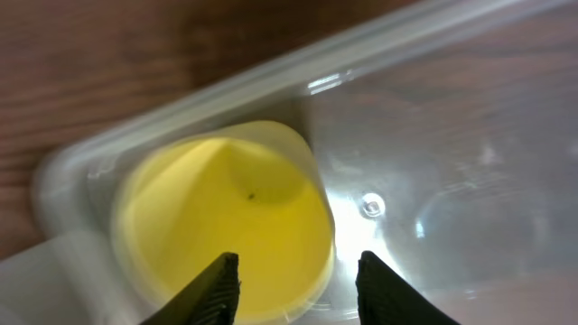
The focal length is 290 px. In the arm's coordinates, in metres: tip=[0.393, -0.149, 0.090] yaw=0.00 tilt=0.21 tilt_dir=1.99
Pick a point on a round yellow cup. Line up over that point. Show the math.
Round yellow cup: at (265, 207)
Spot straight below the gripper: (302, 187)
Error right in the picture ≈ -0.021 m
Error up in the picture ≈ -0.013 m
Picture right, in the arm's axes = (cos(yaw), sin(yaw)) = (cos(0.00), sin(0.00)) = (1.000, 0.000)
Picture up, in the arm's axes = (-sin(yaw), cos(yaw)) = (0.000, 1.000)
Move = error right × picture right + error up × picture up = -0.021 × (1.000, 0.000) + (-0.013) × (0.000, 1.000) = (-0.021, -0.013) m
Goal = tip + move = (0.393, -0.149) + (-0.021, -0.013) = (0.372, -0.162) m
Distance to move = √((-0.021)² + (-0.013)²) = 0.025 m
Lined up before the move (within 0.02 m)? 0.025 ≥ 0.02, so no
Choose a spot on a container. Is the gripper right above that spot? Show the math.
Container: at (426, 100)
Spot straight below the gripper: (302, 187)
Error right in the picture ≈ 0.068 m
Error up in the picture ≈ 0.049 m
Picture right, in the arm's axes = (cos(yaw), sin(yaw)) = (cos(0.00), sin(0.00)) = (1.000, 0.000)
Picture up, in the arm's axes = (-sin(yaw), cos(yaw)) = (0.000, 1.000)
Move = error right × picture right + error up × picture up = 0.068 × (1.000, 0.000) + 0.049 × (0.000, 1.000) = (0.068, 0.049) m
Goal = tip + move = (0.393, -0.149) + (0.068, 0.049) = (0.461, -0.100) m
Distance to move = √(0.068² + 0.049²) = 0.084 m
Lined up (within 0.02 m)? 0.084 ≥ 0.02, so no
